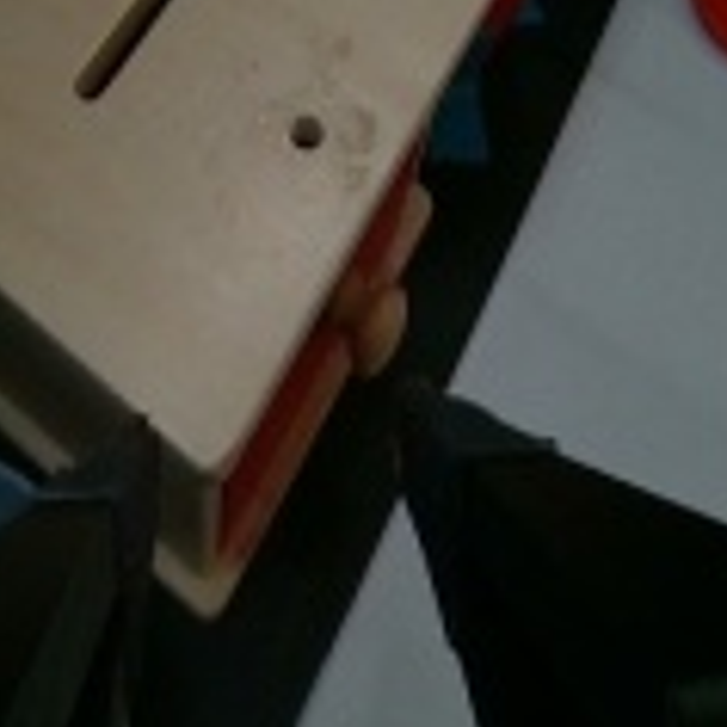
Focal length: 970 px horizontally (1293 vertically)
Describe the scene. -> A light wooden box with a slot and a round hole in its top sits at an angle, with red visible along its side. Dark gripper fingers reach in from the bottom of the view. Beneath and beside it are a black area and a pale grey-white surface.
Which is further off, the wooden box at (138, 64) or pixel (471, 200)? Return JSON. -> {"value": "pixel (471, 200)"}
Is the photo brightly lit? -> No, the photo is quite dim.
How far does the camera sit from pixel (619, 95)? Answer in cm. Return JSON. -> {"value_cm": 44.7}
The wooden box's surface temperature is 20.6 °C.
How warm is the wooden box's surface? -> The wooden box's surface is at 20.6 °C.
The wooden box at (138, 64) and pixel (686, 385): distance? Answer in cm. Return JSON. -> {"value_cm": 24.8}
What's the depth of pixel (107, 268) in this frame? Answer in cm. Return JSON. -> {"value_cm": 24.4}
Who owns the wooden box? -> The photo doesn't show who owns it, so I can't tell.
